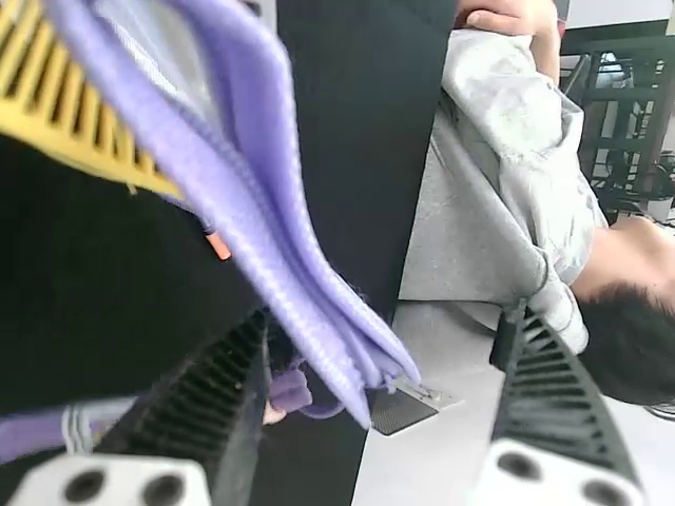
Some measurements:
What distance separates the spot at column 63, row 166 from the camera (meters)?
0.284 meters.
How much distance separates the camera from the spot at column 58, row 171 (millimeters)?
Around 283 millimeters.
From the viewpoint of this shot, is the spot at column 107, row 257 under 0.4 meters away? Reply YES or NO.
YES
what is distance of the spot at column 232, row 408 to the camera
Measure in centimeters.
Its depth is about 9.5 centimeters.
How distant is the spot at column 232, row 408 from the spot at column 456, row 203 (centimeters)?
Best guess: 52.8 centimeters.
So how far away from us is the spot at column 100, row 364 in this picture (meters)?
Roughly 0.327 meters.
